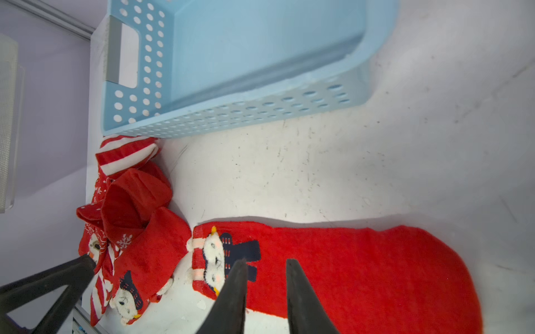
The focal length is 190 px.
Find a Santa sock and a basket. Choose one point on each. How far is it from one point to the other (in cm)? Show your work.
Santa sock: at (391, 281), depth ≈ 12.8 cm
Basket: at (240, 63), depth ≈ 21.8 cm
Gap across the image ≈ 21.6 cm
Depth gap = 21.8 - 12.8 = 9.0 cm
Total distance = √(gap across the image² + depth gap²) = √(21.6² + 9.0²) = 23.4 cm
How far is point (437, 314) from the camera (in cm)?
11.5
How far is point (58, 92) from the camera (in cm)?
51.2
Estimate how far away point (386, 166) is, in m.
0.138
